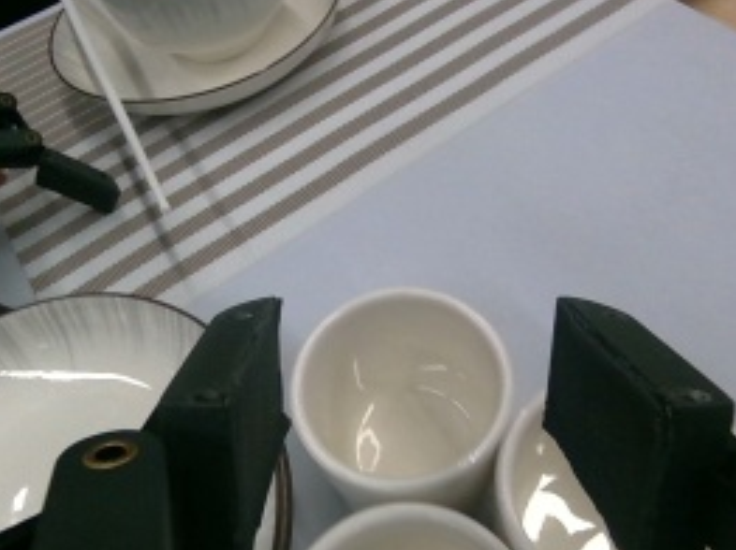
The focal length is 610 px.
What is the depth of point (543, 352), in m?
0.244
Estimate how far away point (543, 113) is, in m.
0.313
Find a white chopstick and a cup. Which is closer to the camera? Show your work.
White chopstick: at (94, 63), depth ≈ 32.9 cm
Cup: at (403, 371), depth ≈ 22.1 cm
Compare the depths: 22.1 < 32.9
Closer: cup
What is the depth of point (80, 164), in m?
0.303
